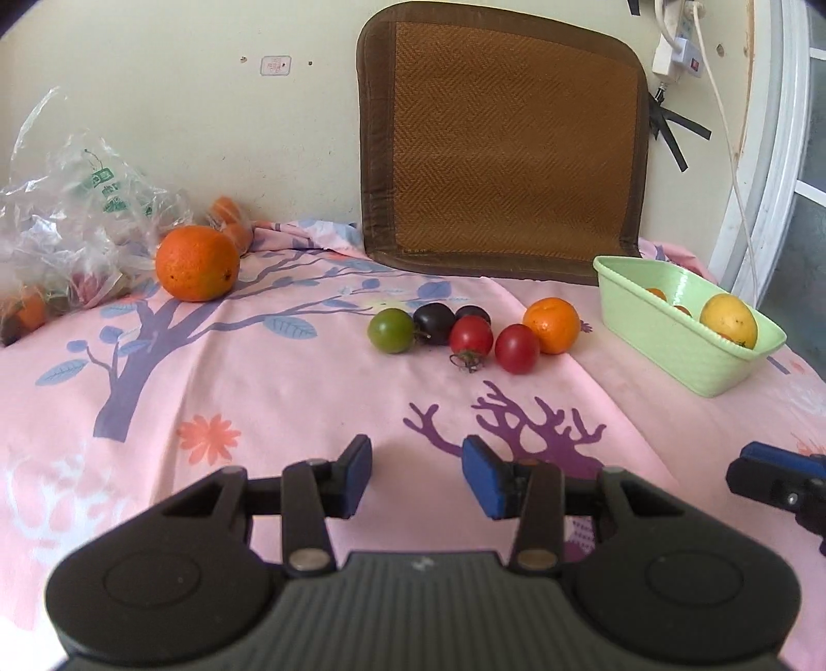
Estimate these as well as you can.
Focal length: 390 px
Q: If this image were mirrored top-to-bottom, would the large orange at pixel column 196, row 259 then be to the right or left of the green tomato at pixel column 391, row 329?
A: Left.
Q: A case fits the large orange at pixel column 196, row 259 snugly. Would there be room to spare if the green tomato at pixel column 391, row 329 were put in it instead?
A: Yes.
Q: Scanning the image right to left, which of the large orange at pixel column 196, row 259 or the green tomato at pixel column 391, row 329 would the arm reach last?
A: The large orange.
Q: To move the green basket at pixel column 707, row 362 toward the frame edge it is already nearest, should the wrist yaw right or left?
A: Left.
